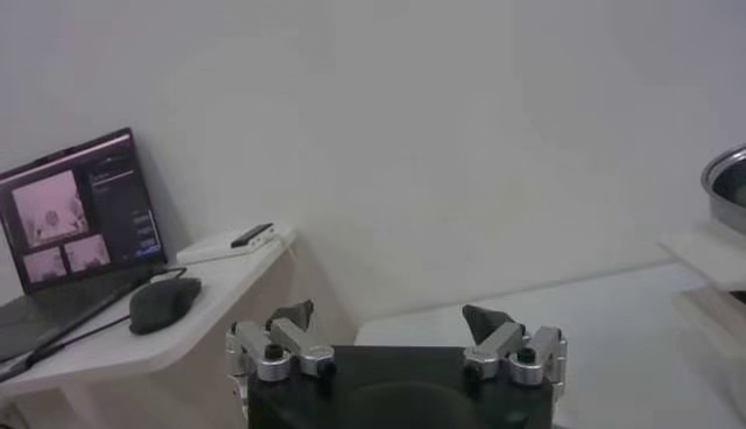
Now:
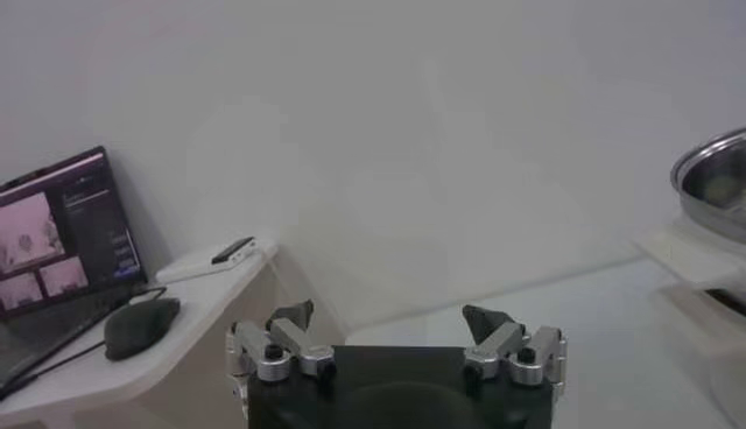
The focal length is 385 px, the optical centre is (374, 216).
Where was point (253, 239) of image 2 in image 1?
[272, 225]
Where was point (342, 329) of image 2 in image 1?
[354, 320]
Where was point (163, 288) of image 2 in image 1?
[183, 268]
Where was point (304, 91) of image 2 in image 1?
[330, 80]
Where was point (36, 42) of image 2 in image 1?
[71, 23]
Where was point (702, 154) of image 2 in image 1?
[735, 157]
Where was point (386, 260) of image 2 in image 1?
[402, 252]
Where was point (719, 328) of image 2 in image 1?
[745, 331]
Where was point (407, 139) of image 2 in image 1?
[429, 132]
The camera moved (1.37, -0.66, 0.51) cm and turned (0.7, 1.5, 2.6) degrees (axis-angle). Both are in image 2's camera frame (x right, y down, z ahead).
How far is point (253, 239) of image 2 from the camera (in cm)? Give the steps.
Match in image 1: (272, 225)
Lens distortion: small
With the camera's turn undone = (272, 225) rotated by (-0.7, -1.5, -2.6) degrees = (262, 235)
Shift in x = 262 − 253 = 9 px, too small to triangulate
Depth ≈ 63.9 cm
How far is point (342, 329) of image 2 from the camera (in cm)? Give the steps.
Match in image 1: (354, 320)
Lens distortion: small
With the camera's turn undone = (354, 320) rotated by (-0.7, -1.5, -2.6) degrees = (349, 326)
Shift in x = 349 − 342 = 7 px, too small to triangulate
Depth ≈ 70.1 cm
